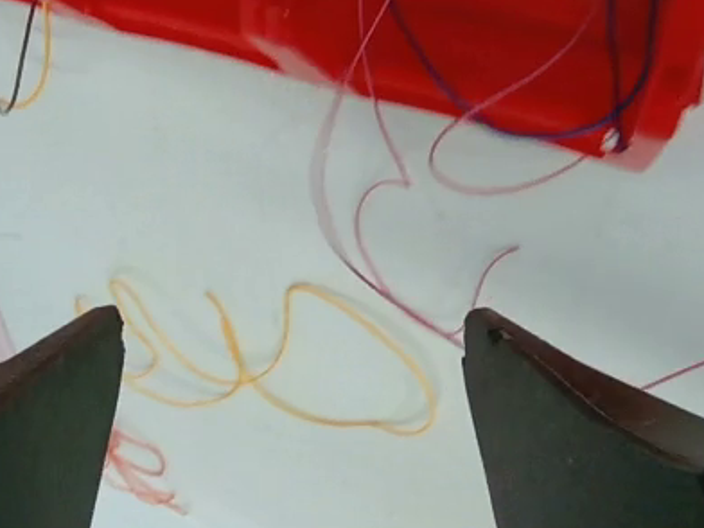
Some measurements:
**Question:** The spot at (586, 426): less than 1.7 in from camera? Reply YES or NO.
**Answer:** NO.

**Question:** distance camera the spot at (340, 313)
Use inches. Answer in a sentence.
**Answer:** Measured from the camera, the spot at (340, 313) is 16.0 in away.

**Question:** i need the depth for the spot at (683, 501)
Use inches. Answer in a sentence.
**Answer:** Relative to the camera, the spot at (683, 501) sits at a depth of 2.7 in.

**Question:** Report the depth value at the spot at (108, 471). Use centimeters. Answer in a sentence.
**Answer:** The camera sees the spot at (108, 471) at a depth of 73.8 cm.

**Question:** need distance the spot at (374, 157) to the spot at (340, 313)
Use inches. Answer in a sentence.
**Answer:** A string stretched from the spot at (374, 157) to the spot at (340, 313) would measure 4.4 in.

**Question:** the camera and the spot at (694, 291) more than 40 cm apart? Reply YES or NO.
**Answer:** NO.

